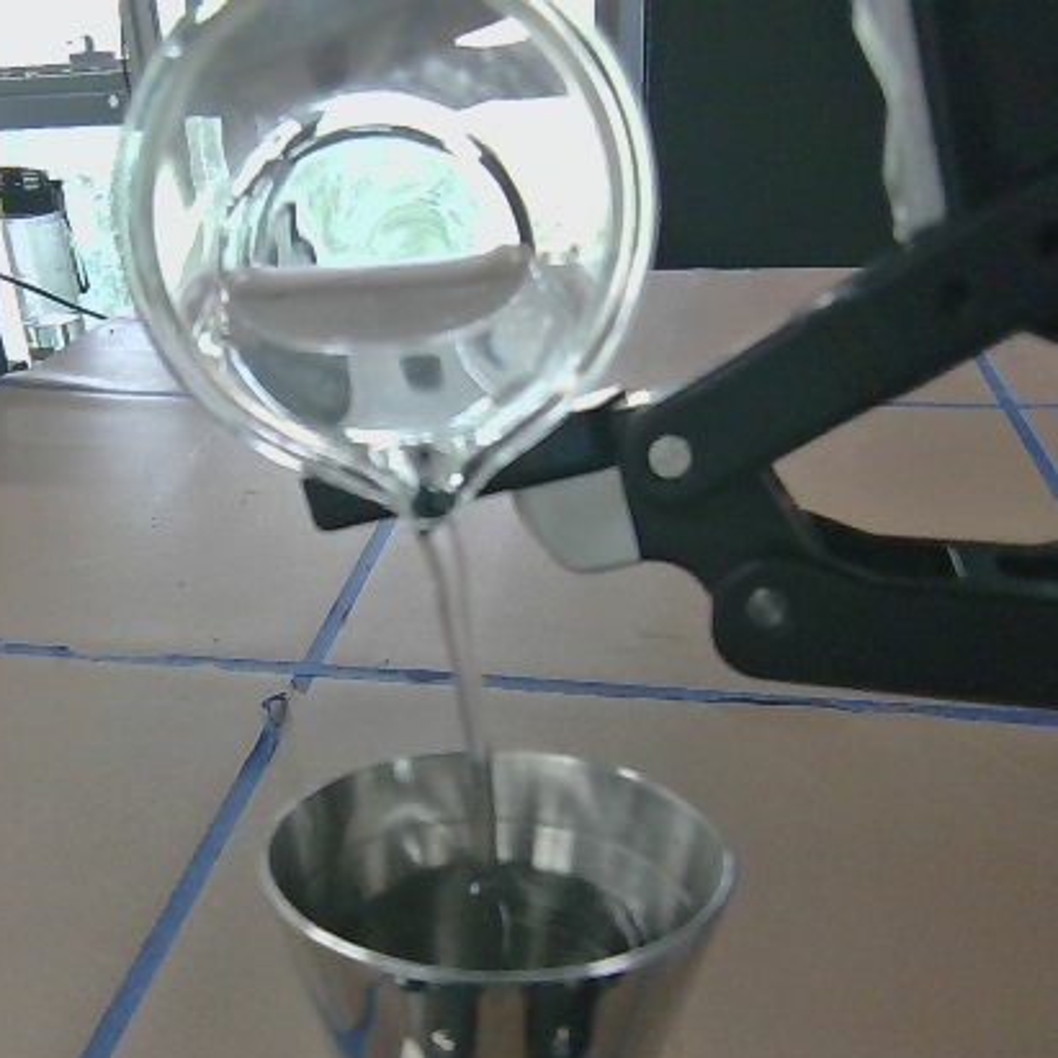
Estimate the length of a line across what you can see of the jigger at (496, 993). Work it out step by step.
Actual size ≈ 5.6 cm
Endpoints: (310, 993), (683, 993)
Size in pixels = 683 − 310 = 373 px
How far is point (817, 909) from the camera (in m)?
0.430
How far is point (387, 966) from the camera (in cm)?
16.0
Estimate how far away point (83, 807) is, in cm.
51.2
